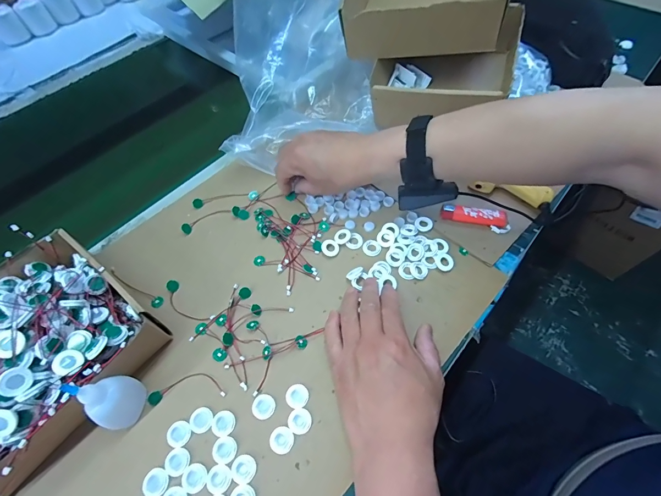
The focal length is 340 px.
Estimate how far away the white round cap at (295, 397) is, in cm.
34.9
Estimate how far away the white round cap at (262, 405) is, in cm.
34.4
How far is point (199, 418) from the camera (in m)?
0.339
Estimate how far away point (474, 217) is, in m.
0.446
